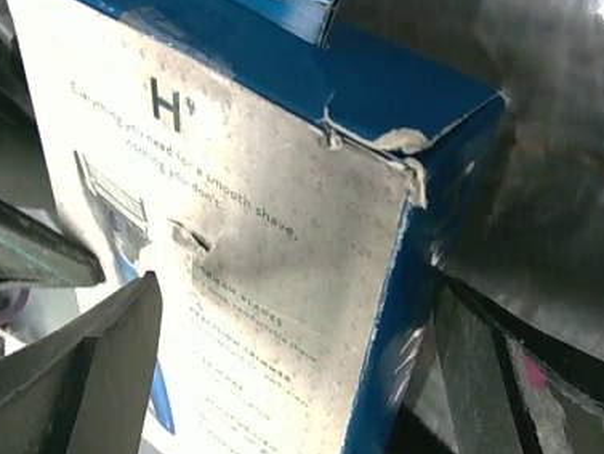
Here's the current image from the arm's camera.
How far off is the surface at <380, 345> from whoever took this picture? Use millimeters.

~131mm

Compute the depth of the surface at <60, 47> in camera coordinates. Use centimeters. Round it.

~15cm

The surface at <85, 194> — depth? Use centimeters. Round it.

~18cm

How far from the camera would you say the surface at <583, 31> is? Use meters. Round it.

~0.11m

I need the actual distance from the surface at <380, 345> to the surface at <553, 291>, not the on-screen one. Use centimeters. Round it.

~4cm

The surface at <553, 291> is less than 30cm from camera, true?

Yes

